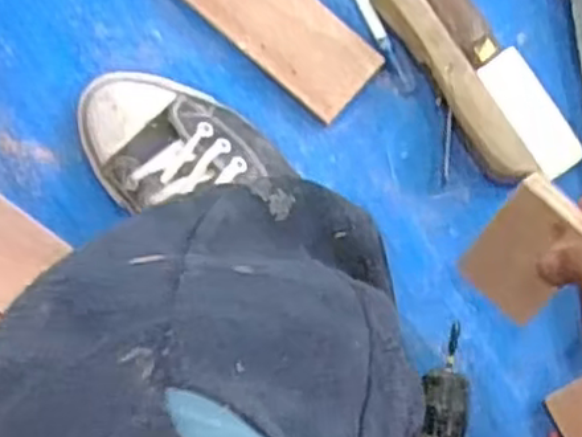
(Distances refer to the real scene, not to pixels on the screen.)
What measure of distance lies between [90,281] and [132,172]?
34.2 centimetres

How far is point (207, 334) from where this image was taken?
281mm

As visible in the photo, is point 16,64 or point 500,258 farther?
point 16,64

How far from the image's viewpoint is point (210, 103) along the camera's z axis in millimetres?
688

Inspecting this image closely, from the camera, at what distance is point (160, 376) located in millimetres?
244

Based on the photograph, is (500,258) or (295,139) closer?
(500,258)

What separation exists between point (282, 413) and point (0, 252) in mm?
470

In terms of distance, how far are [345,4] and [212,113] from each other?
13.5cm

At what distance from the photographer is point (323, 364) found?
0.965 ft

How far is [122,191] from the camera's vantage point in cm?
66.9

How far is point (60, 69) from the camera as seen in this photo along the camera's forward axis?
2.317 ft

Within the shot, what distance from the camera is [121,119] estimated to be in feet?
2.222

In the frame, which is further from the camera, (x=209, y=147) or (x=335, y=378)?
(x=209, y=147)

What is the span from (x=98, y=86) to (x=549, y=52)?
343 millimetres

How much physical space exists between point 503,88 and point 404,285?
0.558 feet

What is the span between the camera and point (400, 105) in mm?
703

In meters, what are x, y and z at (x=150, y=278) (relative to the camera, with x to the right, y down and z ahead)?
(-0.049, 0.021, 0.333)

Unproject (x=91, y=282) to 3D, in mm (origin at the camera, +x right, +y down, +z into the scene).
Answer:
(-69, 23, 330)

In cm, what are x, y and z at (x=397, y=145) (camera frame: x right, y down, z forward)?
(8.2, -5.7, 70.1)

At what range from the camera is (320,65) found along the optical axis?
69.2 cm

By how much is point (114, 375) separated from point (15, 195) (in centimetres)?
49.5

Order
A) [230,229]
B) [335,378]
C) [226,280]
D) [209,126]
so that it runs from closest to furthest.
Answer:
[335,378], [226,280], [230,229], [209,126]

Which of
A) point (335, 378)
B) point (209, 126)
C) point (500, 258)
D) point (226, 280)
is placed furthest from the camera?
point (209, 126)
